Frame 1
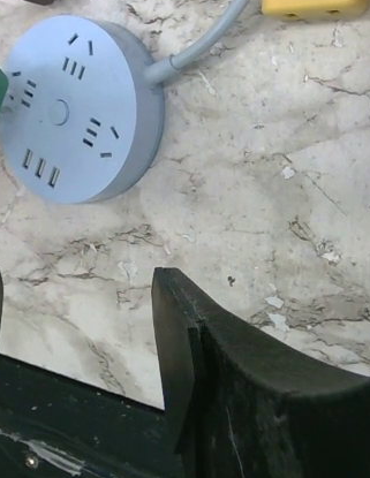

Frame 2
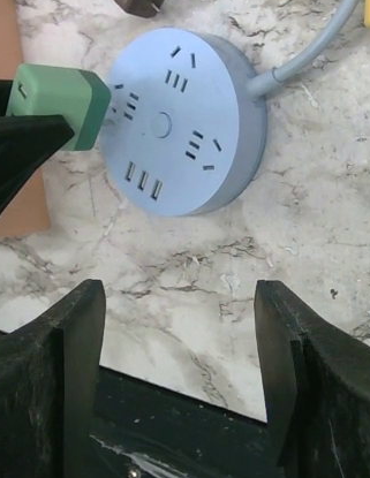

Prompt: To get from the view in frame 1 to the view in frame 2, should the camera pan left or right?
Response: left

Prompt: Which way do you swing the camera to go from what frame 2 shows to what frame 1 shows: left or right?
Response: right

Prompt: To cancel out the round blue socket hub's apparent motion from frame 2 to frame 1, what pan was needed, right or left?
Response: left

